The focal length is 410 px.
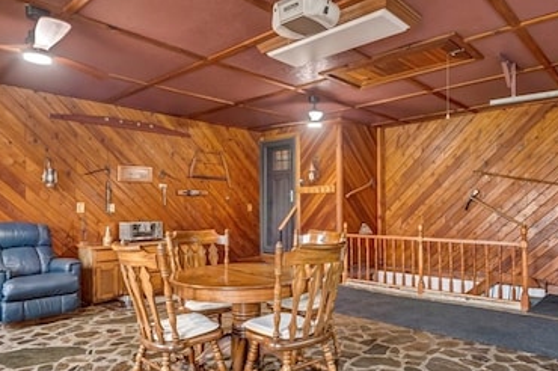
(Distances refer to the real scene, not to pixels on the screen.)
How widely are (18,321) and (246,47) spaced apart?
3943 millimetres

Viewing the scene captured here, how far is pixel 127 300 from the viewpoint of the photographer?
571 centimetres

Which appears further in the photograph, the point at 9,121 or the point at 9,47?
the point at 9,121

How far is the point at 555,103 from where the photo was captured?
570cm

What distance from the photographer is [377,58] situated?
13.4 feet

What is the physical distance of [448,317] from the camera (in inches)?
182

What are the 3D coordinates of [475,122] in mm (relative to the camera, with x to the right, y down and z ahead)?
(3234, -1019, 6494)

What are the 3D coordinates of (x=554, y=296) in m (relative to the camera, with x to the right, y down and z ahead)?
(3.95, 1.59, 5.50)

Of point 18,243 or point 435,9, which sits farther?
point 18,243

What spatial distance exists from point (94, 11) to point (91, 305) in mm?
3841

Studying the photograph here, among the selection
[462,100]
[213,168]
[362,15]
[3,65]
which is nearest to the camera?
[362,15]

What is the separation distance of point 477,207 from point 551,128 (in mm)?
1577

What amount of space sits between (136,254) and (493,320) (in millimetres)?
3983

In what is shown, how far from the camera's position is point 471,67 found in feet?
14.2

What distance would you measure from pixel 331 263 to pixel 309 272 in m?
0.16

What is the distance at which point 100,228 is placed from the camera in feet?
20.6

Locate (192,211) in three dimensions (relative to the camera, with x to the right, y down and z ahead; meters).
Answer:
(-1.47, 0.47, 7.26)

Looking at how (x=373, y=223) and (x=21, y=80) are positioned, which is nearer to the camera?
(x=21, y=80)

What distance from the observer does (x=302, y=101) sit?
597 centimetres

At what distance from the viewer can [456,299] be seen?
17.5ft

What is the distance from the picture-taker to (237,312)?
3022 mm

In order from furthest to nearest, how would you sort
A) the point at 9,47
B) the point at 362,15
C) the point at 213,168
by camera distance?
1. the point at 213,168
2. the point at 9,47
3. the point at 362,15

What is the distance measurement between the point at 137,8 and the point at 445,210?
5577 mm
